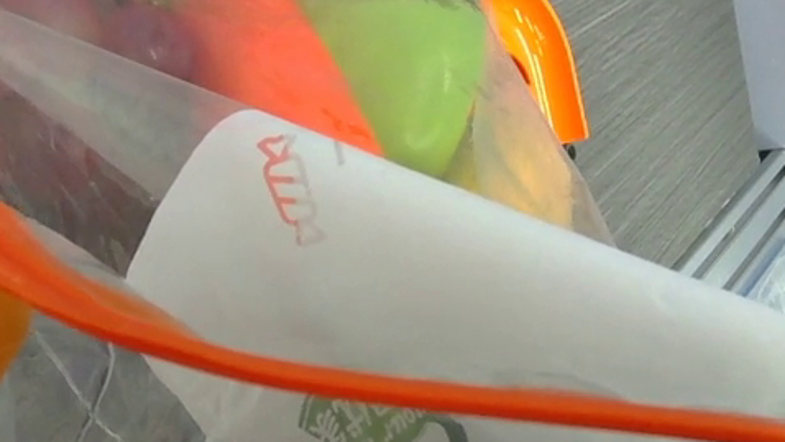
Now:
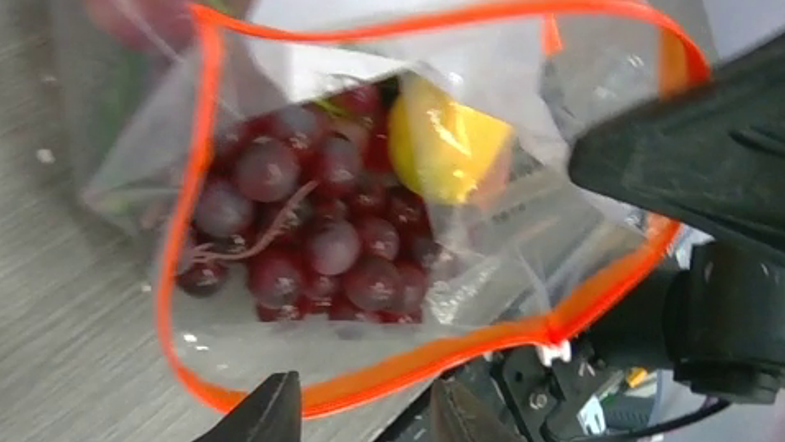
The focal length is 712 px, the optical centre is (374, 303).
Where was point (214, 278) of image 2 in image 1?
out of view
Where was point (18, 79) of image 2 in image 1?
out of view
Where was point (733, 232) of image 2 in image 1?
moved
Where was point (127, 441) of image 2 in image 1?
out of view
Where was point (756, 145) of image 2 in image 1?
out of view
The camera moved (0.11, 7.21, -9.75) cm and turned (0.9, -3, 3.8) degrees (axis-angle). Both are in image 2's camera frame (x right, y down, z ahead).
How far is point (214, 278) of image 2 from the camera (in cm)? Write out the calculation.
Same point in image 1: out of view, so can't triangulate
Depth by eye ≈ 25.2 cm
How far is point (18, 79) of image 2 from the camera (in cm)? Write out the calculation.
Same point in image 1: out of view, so can't triangulate
Depth by eye ≈ 25.9 cm
